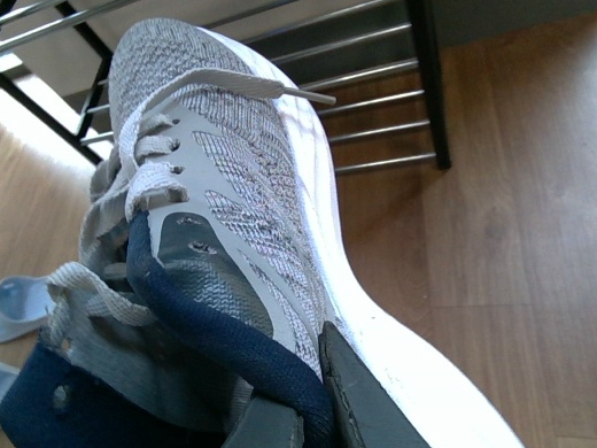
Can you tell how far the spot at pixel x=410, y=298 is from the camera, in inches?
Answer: approx. 23.5 inches
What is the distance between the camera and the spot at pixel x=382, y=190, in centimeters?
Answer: approx. 67.9 centimeters
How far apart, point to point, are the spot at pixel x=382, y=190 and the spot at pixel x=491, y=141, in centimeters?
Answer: approx. 16.4 centimeters
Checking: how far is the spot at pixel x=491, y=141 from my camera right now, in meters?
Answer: approx. 0.658 meters
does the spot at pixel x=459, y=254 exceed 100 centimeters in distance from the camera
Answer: no
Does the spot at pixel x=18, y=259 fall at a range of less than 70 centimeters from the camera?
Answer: no
